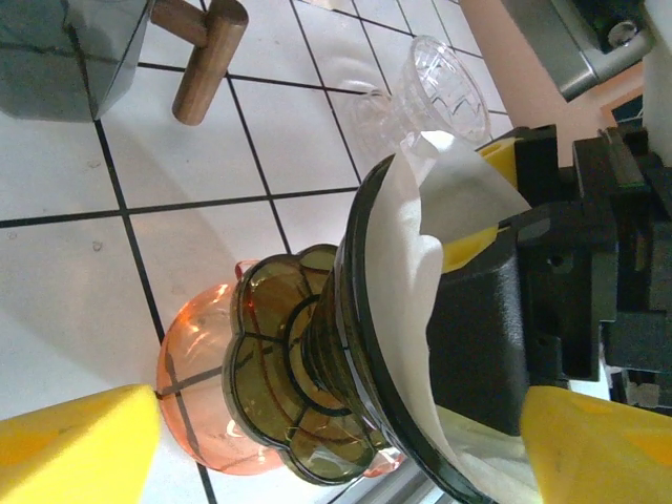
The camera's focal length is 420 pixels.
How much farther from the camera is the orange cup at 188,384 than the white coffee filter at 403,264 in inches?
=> 5.3 in.
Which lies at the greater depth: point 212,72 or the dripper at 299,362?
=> Point 212,72.
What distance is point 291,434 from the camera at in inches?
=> 5.8 in.
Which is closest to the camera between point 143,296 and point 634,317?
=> Point 634,317.
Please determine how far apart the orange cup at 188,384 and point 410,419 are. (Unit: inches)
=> 6.7 in.
